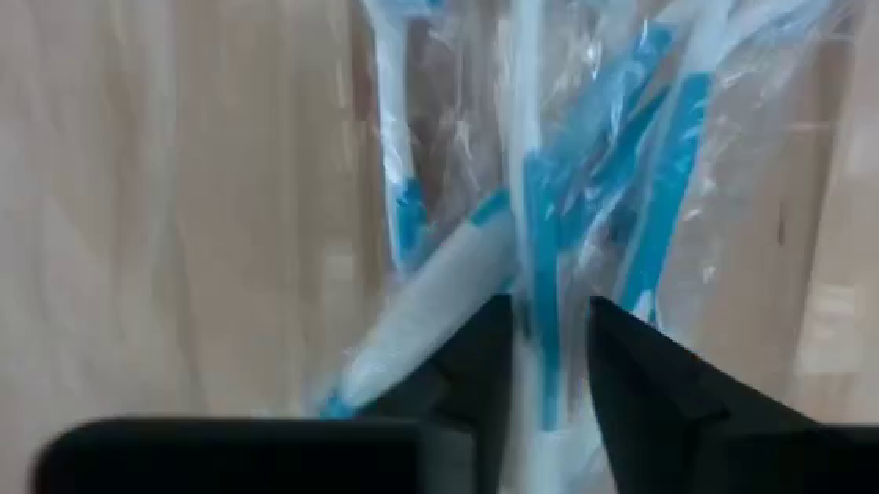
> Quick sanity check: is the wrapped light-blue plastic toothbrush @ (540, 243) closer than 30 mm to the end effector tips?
Yes
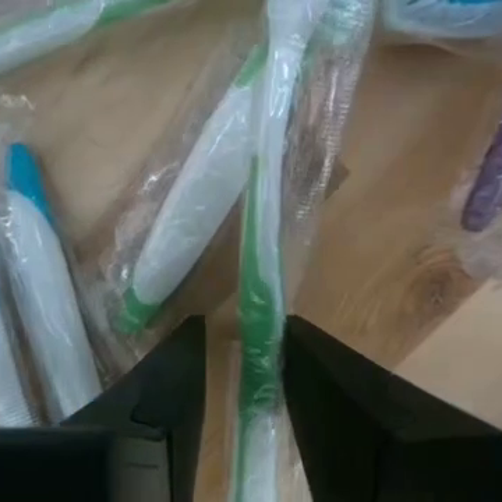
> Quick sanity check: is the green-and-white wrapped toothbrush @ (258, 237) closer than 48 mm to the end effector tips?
Yes
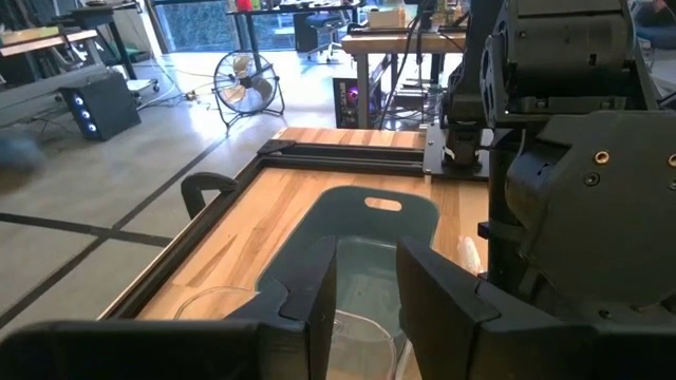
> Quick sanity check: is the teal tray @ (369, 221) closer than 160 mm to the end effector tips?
No
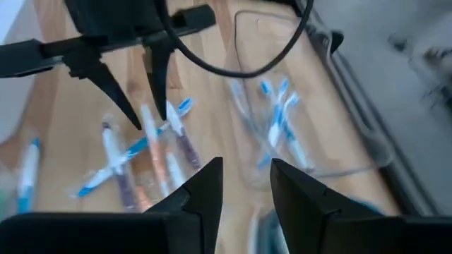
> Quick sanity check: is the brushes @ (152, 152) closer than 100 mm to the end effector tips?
No
